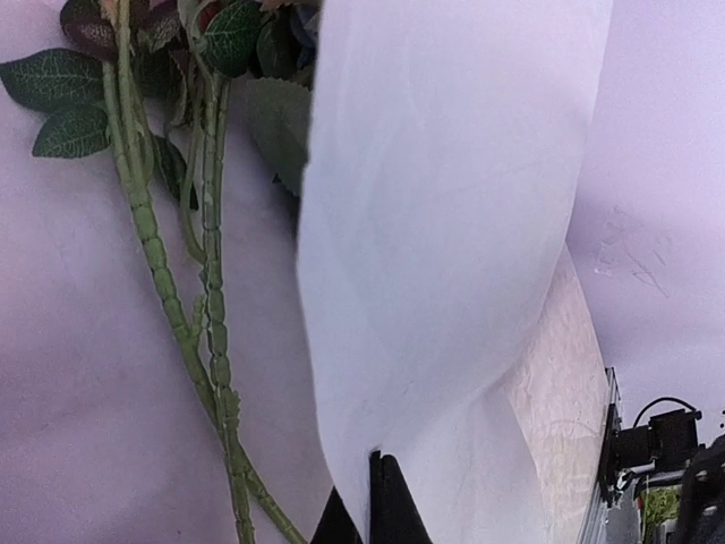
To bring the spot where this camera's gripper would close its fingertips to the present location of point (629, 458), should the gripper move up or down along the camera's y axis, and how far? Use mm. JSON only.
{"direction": "down", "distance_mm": 221}

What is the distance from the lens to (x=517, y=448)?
0.839 ft

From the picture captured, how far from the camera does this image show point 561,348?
1.343 feet

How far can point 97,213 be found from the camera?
0.340 feet

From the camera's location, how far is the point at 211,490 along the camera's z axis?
4.07 inches

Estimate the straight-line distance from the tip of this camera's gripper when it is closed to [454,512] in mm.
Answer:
120

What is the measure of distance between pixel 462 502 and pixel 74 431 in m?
0.184

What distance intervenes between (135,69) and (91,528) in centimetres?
14.0

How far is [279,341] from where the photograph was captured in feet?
0.465

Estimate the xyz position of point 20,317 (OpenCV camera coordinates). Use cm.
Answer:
(-9.1, 1.2, 7.8)

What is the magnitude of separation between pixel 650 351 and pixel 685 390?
0.121 m

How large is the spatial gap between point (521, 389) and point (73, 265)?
0.990ft

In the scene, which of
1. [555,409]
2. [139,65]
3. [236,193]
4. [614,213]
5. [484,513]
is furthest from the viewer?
[614,213]

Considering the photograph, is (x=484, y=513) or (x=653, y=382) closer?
(x=484, y=513)

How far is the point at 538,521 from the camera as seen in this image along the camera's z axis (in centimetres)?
25.5

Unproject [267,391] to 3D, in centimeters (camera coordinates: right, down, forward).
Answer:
(-3.3, 4.1, 13.1)

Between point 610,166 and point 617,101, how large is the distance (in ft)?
0.391

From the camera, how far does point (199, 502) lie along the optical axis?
0.099 m

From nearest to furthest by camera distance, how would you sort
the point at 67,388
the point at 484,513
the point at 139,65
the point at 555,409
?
the point at 67,388 < the point at 139,65 < the point at 484,513 < the point at 555,409

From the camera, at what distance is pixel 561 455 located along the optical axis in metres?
0.330

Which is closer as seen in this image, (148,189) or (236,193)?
(148,189)

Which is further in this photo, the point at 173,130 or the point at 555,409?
the point at 555,409

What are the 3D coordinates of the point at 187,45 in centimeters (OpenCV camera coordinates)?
(-6.3, -8.1, 11.8)

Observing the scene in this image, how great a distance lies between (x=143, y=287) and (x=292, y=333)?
5.8 centimetres

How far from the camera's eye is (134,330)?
103mm

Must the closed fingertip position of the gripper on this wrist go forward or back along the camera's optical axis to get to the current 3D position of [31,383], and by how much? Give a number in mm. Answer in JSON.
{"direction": "back", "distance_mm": 19}

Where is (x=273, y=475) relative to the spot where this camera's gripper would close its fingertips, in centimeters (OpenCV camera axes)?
(-3.2, 1.7, 2.7)
